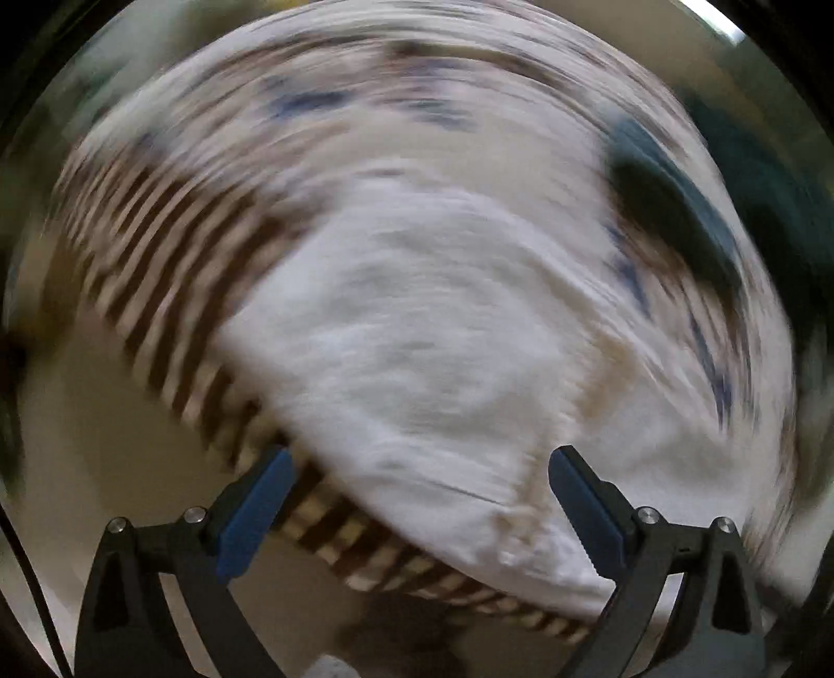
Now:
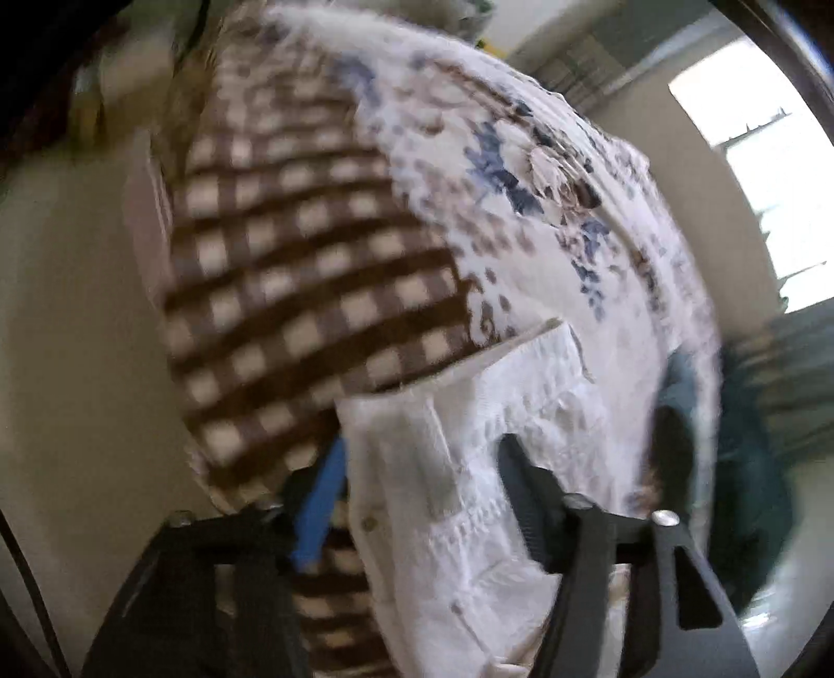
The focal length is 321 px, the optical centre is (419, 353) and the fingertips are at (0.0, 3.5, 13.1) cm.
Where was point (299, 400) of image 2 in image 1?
[207, 350]
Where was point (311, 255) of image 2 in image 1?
[174, 269]
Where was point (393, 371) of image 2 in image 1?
[242, 292]
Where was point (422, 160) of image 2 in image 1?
[212, 155]
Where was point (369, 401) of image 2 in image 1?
[230, 321]
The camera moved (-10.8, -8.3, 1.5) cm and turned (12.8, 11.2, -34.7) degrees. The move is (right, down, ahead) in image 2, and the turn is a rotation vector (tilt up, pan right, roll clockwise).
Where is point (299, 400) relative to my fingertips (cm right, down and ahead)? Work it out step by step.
In image 1: (207, 350)
Lens distortion: too large to triangulate
Depth by eye ~ 14.6 cm
Right of the camera ~ -5.8 cm
Down from the camera ~ 2.2 cm
From the fingertips = (right, down, depth) - fingertips = (-5.8, 2.2, 14.6) - (0.0, 3.5, 13.1) = (-5.8, -1.3, 1.5) cm
Between the fingers? no
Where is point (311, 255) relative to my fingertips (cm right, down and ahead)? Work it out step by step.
In image 1: (174, 269)
Lens distortion: too large to triangulate
Depth by eye ~ 16.2 cm
Right of the camera ~ -5.9 cm
Down from the camera ~ -5.3 cm
From the fingertips = (right, down, depth) - fingertips = (-5.9, -5.3, 16.2) - (0.0, 3.5, 13.1) = (-5.9, -8.8, 3.1) cm
Between the fingers? no
